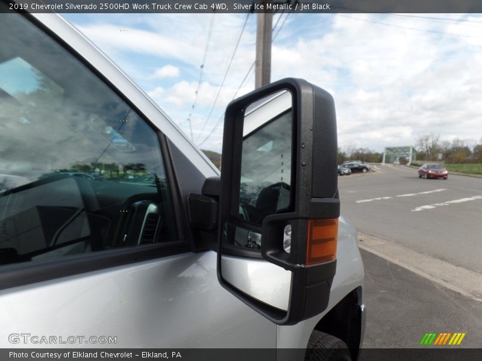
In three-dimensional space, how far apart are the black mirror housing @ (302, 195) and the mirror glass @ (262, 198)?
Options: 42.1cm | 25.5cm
25.5cm
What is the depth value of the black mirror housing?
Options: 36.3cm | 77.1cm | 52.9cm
52.9cm
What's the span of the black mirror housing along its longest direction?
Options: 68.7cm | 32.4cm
32.4cm
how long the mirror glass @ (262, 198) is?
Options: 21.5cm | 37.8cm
37.8cm
